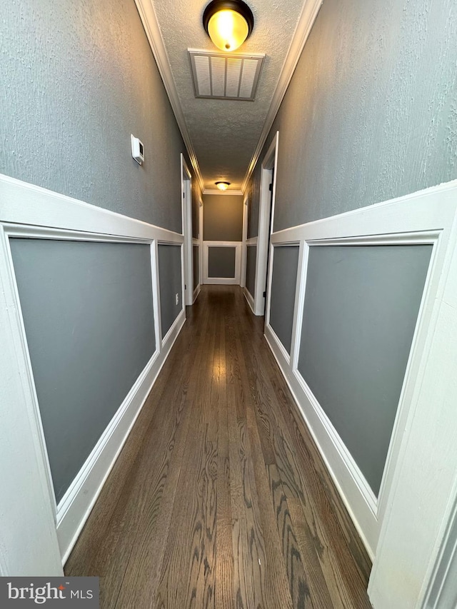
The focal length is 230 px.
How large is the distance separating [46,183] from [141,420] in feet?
3.83

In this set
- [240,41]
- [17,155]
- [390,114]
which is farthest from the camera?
[240,41]

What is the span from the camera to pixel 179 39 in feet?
4.87

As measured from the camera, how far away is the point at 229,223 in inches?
213

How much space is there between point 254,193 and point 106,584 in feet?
12.9

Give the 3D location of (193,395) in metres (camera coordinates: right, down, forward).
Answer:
(-0.23, 0.59, 1.49)

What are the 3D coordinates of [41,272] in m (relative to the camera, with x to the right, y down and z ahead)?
(-0.51, -0.09, 0.63)

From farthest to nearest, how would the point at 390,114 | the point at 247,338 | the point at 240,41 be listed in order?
the point at 247,338
the point at 240,41
the point at 390,114

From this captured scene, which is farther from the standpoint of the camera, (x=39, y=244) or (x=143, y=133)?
(x=143, y=133)

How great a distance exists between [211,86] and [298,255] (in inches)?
64.2

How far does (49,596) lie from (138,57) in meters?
2.18

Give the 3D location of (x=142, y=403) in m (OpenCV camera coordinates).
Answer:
(-0.52, 0.59, 1.39)

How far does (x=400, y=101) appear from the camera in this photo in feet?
2.14

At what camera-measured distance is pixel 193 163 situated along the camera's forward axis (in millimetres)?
3535

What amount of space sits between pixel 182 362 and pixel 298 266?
3.90ft

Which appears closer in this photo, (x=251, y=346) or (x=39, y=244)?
(x=39, y=244)

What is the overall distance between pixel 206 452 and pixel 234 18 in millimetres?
2274

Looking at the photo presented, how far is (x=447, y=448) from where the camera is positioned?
424mm

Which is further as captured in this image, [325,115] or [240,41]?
[240,41]

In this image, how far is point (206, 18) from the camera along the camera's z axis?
4.28ft

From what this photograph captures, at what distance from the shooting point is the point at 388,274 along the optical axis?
0.70m

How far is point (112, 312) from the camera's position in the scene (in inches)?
41.2

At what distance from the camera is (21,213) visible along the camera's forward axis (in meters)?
0.52
